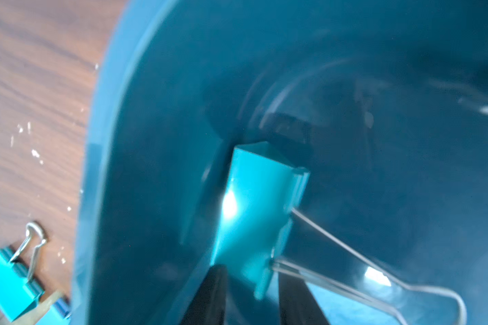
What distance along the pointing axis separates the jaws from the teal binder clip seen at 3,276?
Approx. 6.1 cm
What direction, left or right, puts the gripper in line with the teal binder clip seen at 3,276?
Left
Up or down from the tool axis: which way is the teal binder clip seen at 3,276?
Down
